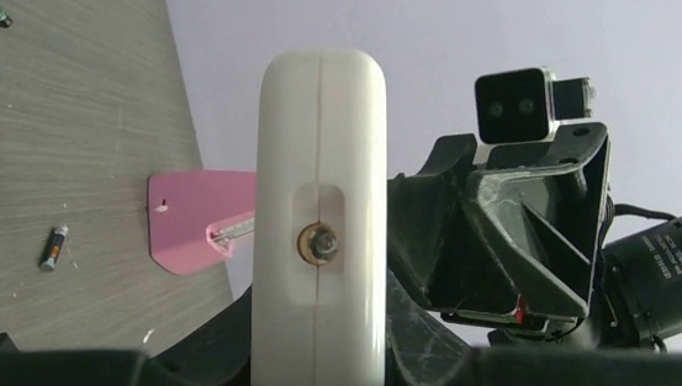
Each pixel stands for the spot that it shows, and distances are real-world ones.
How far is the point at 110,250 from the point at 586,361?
52.7cm

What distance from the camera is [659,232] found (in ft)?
0.977

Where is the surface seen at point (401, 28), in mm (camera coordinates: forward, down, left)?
(825, -253, -93)

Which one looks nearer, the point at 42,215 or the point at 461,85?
the point at 42,215

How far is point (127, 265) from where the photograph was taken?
53.1cm

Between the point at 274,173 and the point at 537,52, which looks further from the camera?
the point at 537,52

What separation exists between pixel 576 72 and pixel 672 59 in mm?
139

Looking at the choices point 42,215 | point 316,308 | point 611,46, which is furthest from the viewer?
point 611,46

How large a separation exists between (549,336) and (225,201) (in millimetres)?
413

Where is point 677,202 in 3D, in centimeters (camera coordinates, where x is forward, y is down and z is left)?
(78.9, 1.5, -49.9)

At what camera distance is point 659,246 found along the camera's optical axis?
11.37 inches

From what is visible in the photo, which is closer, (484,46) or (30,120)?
(30,120)

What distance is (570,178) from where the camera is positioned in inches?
9.08

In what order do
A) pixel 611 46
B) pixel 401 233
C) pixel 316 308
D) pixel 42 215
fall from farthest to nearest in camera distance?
1. pixel 611 46
2. pixel 42 215
3. pixel 401 233
4. pixel 316 308

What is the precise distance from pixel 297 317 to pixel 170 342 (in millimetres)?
562

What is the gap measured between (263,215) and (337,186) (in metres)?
0.011

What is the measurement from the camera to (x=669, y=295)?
28.1 centimetres

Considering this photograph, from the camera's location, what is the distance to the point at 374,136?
0.076 metres

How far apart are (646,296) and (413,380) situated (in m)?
0.271

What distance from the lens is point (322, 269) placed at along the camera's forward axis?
0.072 meters

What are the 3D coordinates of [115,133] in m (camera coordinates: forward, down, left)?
(0.569, -0.064, 0.243)

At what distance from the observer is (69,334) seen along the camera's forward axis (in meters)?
0.416

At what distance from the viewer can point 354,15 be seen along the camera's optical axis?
0.832 meters
